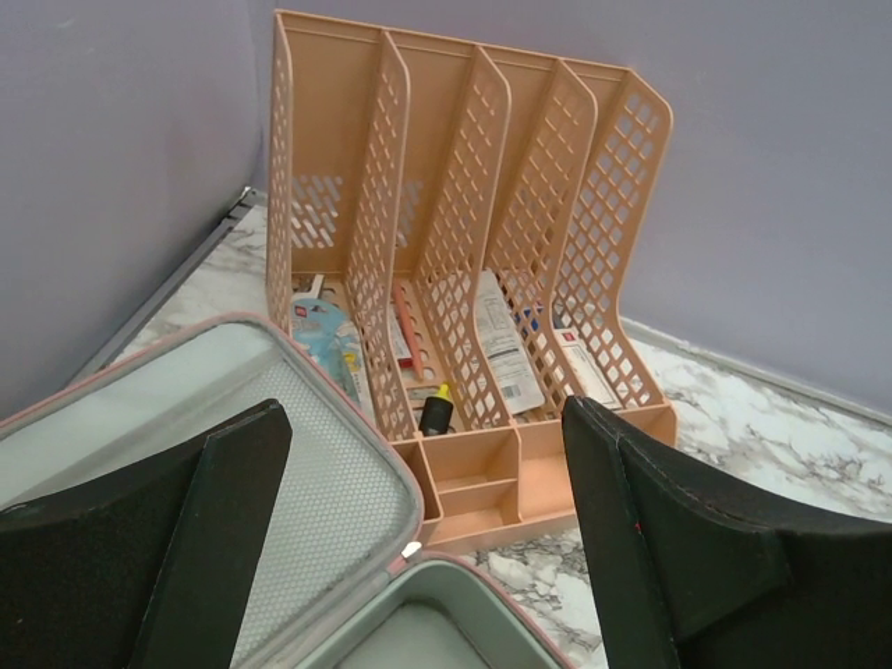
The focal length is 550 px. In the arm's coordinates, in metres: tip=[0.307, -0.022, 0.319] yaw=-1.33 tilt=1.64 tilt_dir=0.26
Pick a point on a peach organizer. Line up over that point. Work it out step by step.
Peach organizer: at (435, 160)
Going straight down, the gripper lands at: (333, 642)
Error right in the image ≈ 0.033 m
Error up in the image ≈ 0.395 m
Image right, in the arm's axes = (cos(yaw), sin(yaw)) = (cos(-1.33), sin(-1.33)) = (0.238, -0.971)
Image up, in the arm's axes = (-sin(yaw), cos(yaw)) = (0.971, 0.238)
Move = error right · image right + error up · image up = 0.033 · (0.238, -0.971) + 0.395 · (0.971, 0.238) = (0.391, 0.062) m
New position = tip + move = (0.307, -0.022) + (0.391, 0.062) = (0.698, 0.040) m
Distance to move = √(0.391² + 0.062²) = 0.396 m
Lined up before moving (within 0.02 m)? 0.396 ≥ 0.02, so no
